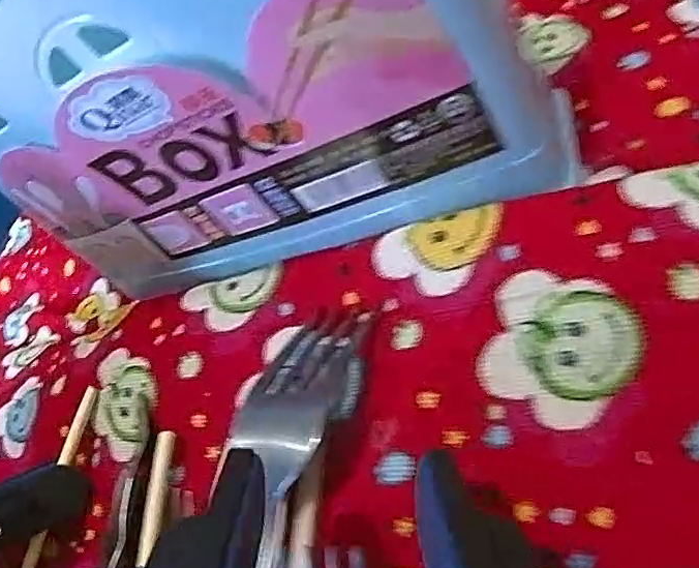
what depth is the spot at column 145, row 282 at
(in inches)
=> ~9.4 inches
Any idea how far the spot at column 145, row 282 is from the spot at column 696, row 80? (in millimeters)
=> ~213 millimeters
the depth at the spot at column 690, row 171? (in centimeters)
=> ~13.9 centimeters
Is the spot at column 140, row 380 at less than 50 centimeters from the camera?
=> yes
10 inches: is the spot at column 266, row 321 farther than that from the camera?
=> no
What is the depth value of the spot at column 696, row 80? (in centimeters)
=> ~17.7 centimeters
